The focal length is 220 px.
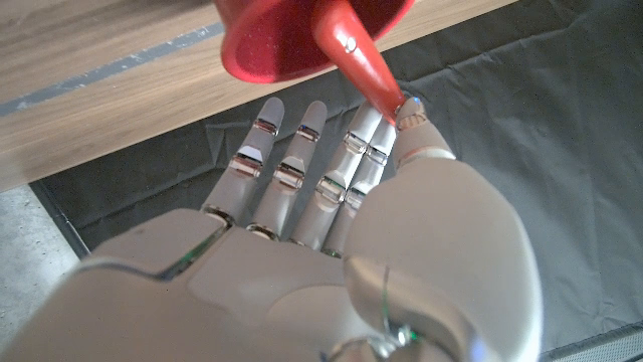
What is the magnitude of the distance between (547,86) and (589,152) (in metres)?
0.18

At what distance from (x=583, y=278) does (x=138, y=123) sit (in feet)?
3.39

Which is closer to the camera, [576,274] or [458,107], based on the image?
[458,107]

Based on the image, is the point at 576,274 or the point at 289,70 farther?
the point at 576,274

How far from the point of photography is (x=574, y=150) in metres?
0.53

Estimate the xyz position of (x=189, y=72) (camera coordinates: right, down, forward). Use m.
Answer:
(-0.160, -0.126, 0.263)

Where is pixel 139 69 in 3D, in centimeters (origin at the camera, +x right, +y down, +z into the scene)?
(-18.6, -11.0, 22.3)

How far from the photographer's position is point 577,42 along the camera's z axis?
497mm

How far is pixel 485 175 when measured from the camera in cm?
52.3

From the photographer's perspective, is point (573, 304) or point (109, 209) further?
point (573, 304)

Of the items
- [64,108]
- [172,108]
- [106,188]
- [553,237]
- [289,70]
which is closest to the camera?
[289,70]

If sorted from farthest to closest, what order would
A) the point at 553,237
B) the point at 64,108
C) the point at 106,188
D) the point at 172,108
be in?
the point at 553,237 > the point at 106,188 > the point at 172,108 > the point at 64,108

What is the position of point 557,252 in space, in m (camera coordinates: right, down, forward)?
(0.582, 0.148, 0.561)

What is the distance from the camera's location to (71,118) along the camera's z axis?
0.27m

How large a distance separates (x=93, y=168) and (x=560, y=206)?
1.07 m

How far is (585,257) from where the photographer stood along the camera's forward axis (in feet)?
1.86

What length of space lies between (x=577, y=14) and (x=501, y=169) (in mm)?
343

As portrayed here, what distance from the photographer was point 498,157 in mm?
518

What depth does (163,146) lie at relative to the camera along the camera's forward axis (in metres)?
0.47

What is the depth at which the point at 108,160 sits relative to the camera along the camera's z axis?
18.60 inches

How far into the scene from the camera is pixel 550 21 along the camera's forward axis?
48.8 cm

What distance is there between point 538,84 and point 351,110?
428 mm

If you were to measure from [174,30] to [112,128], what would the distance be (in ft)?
0.80
